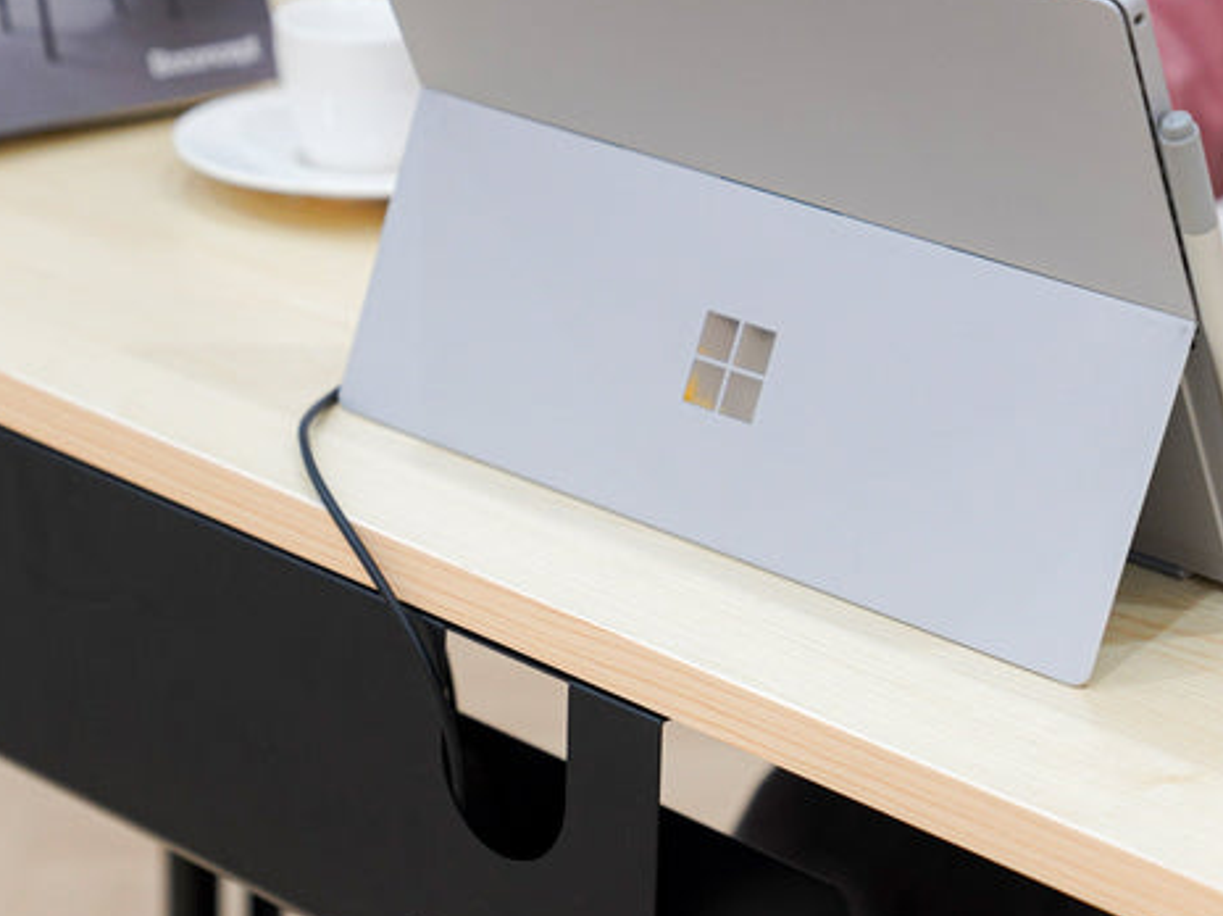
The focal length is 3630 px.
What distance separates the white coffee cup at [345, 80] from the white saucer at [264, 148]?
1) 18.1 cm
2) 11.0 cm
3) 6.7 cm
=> 3
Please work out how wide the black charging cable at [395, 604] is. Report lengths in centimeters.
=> 0.4 cm.
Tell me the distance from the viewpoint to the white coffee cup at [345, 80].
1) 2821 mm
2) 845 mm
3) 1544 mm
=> 3
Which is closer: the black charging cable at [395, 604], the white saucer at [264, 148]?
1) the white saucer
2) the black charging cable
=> 2
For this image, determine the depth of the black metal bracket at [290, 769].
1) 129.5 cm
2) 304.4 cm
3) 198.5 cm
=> 1
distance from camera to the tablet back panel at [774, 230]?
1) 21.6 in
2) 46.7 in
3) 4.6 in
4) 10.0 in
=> 2
